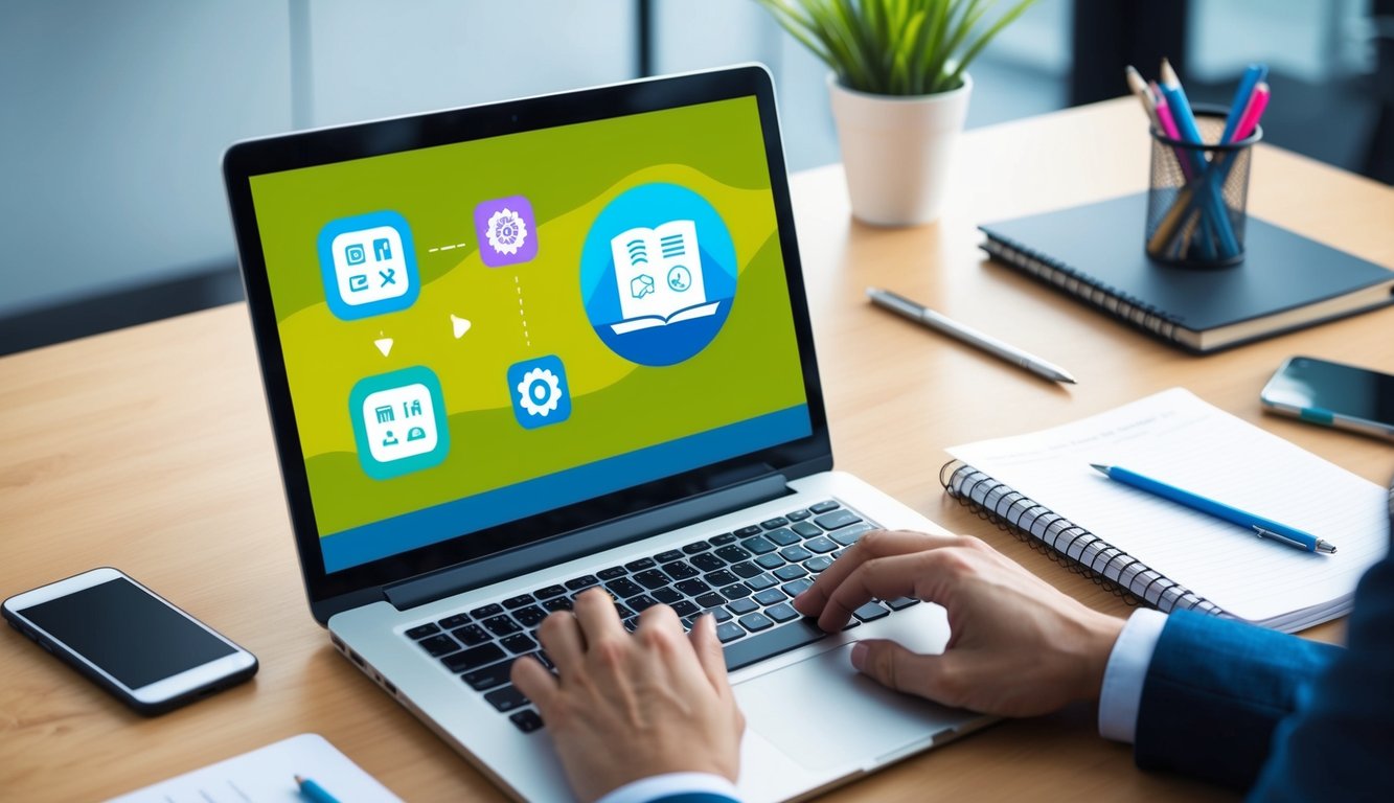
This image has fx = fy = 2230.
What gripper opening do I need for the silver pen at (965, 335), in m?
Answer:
Around 0.01 m
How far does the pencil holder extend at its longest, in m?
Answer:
Around 0.10 m
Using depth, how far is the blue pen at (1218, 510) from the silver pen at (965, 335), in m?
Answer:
Around 0.27 m
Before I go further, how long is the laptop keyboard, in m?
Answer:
Around 0.23 m
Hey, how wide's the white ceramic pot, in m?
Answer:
Around 0.09 m
